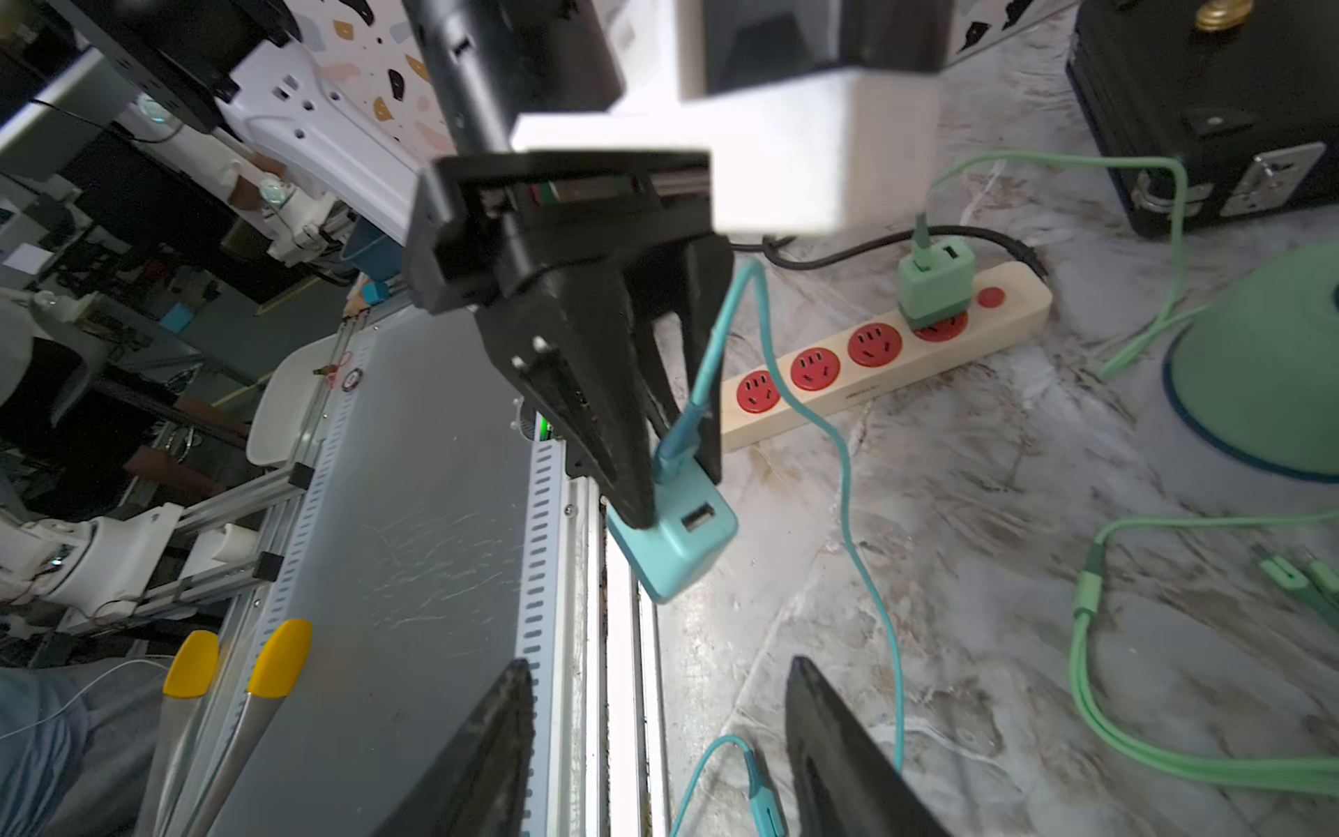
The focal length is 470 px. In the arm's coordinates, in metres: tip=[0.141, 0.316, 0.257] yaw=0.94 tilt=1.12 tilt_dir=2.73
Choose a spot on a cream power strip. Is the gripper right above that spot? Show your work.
Cream power strip: pixel (868, 356)
Spot straight below the gripper: (826, 738)
Error right in the image ~ 0.075 m
Error up in the image ~ 0.218 m
Image right, in the arm's axes = (cos(yaw), sin(yaw)) = (cos(0.94), sin(0.94)) = (0.590, 0.808)
Image up, in the arm's axes = (-sin(yaw), cos(yaw)) = (-0.808, 0.590)
Move = error right * image right + error up * image up = 0.075 * (0.590, 0.808) + 0.218 * (-0.808, 0.590) = (-0.132, 0.189) m
Goal = tip + move = (0.141, 0.316) + (-0.132, 0.189) = (0.009, 0.505) m
Length of the move = sqrt((-0.132)**2 + 0.189**2) = 0.231 m
Lined up (within 0.02 m)? 0.231 >= 0.02, so no
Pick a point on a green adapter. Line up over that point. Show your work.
Green adapter: pixel (935, 282)
Spot straight below the gripper: (826, 738)
Error right in the image ~ 0.121 m
Error up in the image ~ 0.228 m
Image right, in the arm's axes = (cos(yaw), sin(yaw)) = (cos(0.94), sin(0.94)) = (0.590, 0.808)
Image up, in the arm's axes = (-sin(yaw), cos(yaw)) = (-0.808, 0.590)
Move = error right * image right + error up * image up = 0.121 * (0.590, 0.808) + 0.228 * (-0.808, 0.590) = (-0.113, 0.232) m
Goal = tip + move = (0.141, 0.316) + (-0.113, 0.232) = (0.028, 0.548) m
Length of the move = sqrt((-0.113)**2 + 0.232**2) = 0.258 m
Already lined up (within 0.02 m)? 0.258 >= 0.02, so no
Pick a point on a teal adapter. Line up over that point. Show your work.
Teal adapter: pixel (680, 545)
Spot straight below the gripper: (826, 738)
Error right in the image ~ -0.008 m
Error up in the image ~ 0.039 m
Image right, in the arm's axes = (cos(yaw), sin(yaw)) = (cos(0.94), sin(0.94)) = (0.590, 0.808)
Image up, in the arm's axes = (-sin(yaw), cos(yaw)) = (-0.808, 0.590)
Move = error right * image right + error up * image up = -0.008 * (0.590, 0.808) + 0.039 * (-0.808, 0.590) = (-0.036, 0.017) m
Goal = tip + move = (0.141, 0.316) + (-0.036, 0.017) = (0.105, 0.333) m
Length of the move = sqrt((-0.036)**2 + 0.017**2) = 0.040 m
Already lined up (within 0.02 m)? 0.040 >= 0.02, so no
